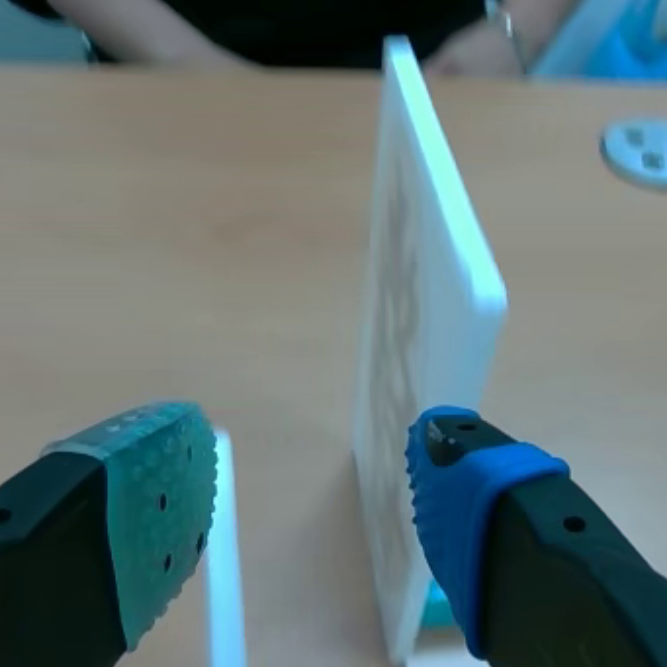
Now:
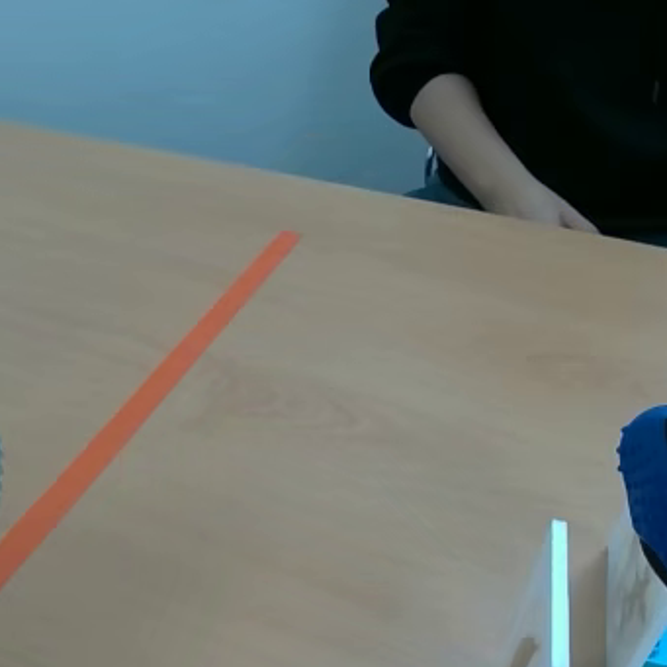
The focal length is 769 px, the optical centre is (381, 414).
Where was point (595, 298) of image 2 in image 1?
[286, 143]
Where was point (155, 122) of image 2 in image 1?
out of view
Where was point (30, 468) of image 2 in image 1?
out of view
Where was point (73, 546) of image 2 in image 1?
out of view
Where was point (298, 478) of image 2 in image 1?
out of view
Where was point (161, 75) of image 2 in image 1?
out of view
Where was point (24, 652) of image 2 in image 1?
out of view
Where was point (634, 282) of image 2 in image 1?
[331, 117]
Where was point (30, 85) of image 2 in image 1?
out of view
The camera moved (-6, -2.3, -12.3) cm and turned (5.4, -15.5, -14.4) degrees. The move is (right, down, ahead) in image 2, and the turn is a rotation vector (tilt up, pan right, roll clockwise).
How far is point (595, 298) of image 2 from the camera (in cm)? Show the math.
Same point in image 1: (286, 143)
Lens distortion: small
Without the rotation = (286, 143) rotated by (-5.4, 15.5, 14.4) degrees = (554, 230)
Parallax in y = 230 - 298 = -68 px
Pixels from centre = 230 - 414 = -184 px
Depth = (focal length · move down - pixels from centre · move ahead) / parallax = (769 · (-2.3) - (-184) · (-12.3)) / (-68) = (-1768.7 - 2263.2) / (-68) = -4031.9 / (-68) = 59.3 cm
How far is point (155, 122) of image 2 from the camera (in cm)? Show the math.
Same point in image 1: out of view, so can't triangulate
Estimated depth ≈ 112.5 cm
